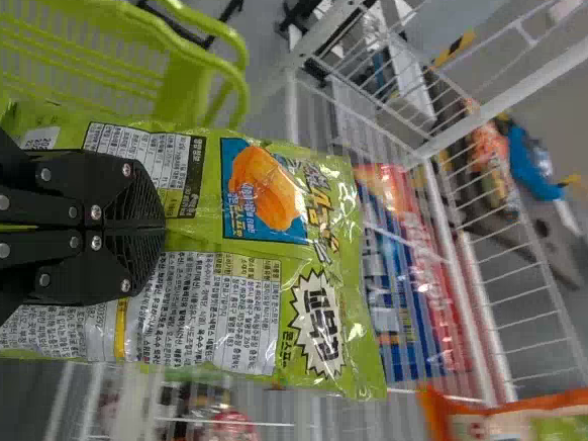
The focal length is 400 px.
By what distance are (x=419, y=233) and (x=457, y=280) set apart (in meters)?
0.07

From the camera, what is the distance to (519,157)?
150.9 cm

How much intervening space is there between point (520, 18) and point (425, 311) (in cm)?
164.7

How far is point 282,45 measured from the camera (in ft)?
7.91

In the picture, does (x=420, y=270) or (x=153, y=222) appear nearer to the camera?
(x=153, y=222)

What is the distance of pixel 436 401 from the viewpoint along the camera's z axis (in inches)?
12.81

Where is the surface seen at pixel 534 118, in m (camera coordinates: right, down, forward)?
(1.167, -0.493, 1.905)

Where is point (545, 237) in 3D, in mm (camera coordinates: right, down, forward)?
(915, 61, 1428)

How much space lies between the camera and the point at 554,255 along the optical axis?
4.627 feet

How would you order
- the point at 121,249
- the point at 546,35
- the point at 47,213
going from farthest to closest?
1. the point at 546,35
2. the point at 121,249
3. the point at 47,213

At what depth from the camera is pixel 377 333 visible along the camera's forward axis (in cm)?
43.3

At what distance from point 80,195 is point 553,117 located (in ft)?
7.37

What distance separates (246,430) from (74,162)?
57.7 centimetres

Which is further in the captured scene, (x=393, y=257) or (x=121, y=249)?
(x=393, y=257)

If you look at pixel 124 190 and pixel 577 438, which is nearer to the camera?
pixel 124 190

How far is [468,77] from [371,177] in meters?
1.72

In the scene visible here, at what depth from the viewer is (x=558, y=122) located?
1.90m

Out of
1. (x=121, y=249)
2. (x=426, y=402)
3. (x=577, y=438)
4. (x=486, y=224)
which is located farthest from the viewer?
(x=486, y=224)

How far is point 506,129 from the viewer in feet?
5.45

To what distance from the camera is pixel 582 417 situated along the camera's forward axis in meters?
0.27

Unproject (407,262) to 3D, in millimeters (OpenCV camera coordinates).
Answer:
(135, 50, 471)

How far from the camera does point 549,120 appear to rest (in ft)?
6.24

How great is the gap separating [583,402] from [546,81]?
0.36 metres
